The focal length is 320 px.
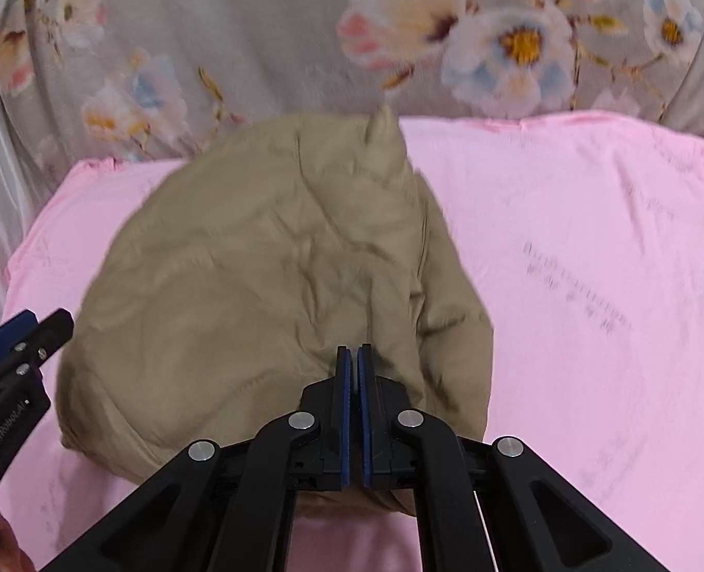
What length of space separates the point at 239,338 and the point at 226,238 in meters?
0.061

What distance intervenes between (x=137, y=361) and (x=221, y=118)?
17.67 inches

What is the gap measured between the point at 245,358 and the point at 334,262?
57mm

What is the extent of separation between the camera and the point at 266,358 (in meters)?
0.119

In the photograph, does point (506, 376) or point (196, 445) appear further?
point (506, 376)

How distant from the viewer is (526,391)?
16.2cm

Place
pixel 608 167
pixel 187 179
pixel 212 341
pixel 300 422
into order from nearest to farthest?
1. pixel 300 422
2. pixel 212 341
3. pixel 187 179
4. pixel 608 167

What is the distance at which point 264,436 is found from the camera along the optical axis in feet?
0.226

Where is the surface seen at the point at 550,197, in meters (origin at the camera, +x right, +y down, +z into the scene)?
(0.204, -0.089, 0.274)

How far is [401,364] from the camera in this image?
113mm

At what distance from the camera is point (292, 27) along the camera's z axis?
31.4 cm

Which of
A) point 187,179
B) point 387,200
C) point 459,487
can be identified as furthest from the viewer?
point 187,179

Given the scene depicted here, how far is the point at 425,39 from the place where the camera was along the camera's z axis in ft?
1.063

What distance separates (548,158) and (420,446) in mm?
397

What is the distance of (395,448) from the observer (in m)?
0.070

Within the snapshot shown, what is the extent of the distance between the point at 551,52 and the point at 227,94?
19.21 inches

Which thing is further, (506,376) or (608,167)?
(608,167)

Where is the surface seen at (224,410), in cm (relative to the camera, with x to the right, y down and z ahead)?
(-4.9, 4.8, 11.0)

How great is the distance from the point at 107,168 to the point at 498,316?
2.328 ft

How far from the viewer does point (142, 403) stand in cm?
11.0

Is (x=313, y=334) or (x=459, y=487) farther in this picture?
(x=313, y=334)

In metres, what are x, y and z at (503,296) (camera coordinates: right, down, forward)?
(0.109, 0.008, 0.213)

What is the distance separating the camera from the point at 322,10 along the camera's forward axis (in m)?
0.293
